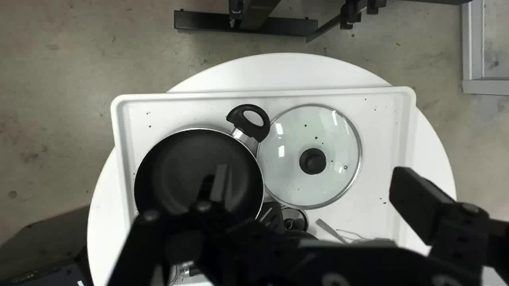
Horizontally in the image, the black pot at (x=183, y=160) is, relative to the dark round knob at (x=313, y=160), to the left.
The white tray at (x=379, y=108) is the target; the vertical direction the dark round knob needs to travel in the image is up.
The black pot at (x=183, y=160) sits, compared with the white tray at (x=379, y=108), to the left in the photo.
